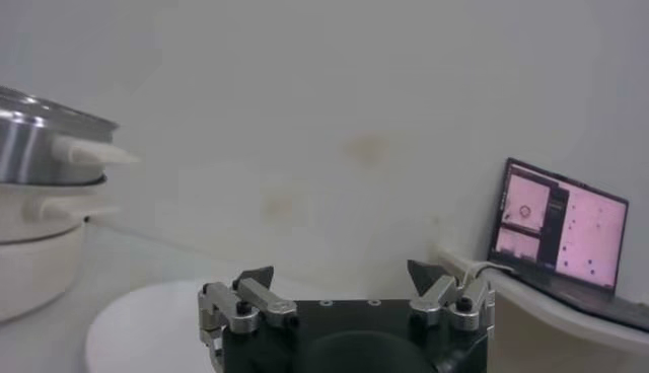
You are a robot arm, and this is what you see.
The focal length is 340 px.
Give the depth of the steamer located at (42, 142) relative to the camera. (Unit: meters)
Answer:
0.312 meters
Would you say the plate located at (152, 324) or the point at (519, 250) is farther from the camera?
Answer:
the point at (519, 250)
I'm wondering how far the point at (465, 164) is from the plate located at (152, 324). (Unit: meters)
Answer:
0.704 meters
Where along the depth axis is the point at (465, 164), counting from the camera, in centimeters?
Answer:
79.0 centimeters
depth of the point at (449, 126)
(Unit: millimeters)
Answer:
777 millimeters
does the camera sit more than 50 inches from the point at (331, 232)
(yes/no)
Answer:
no
